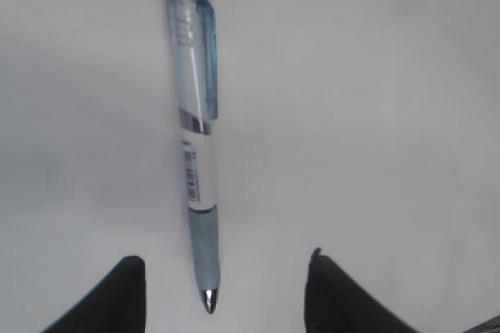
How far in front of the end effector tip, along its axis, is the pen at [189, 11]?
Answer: 6 centimetres
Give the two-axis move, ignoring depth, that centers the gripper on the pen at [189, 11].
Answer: Left: 1 centimetre and up: 7 centimetres
